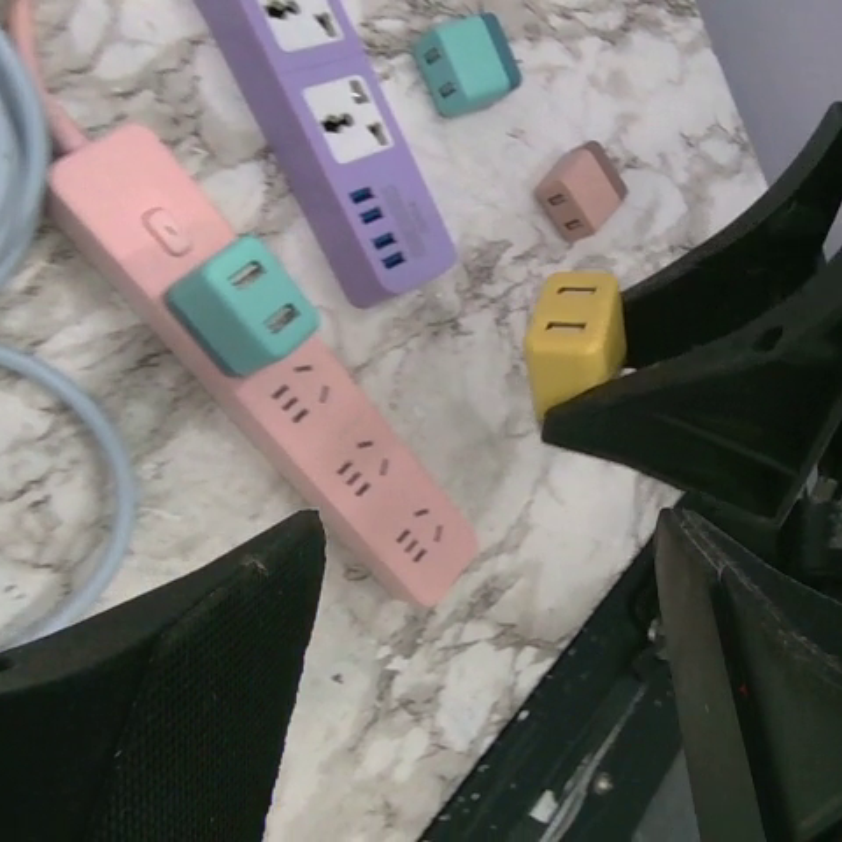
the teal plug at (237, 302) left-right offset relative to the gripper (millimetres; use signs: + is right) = -87
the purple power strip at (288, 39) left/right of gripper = left
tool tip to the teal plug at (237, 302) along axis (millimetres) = 113
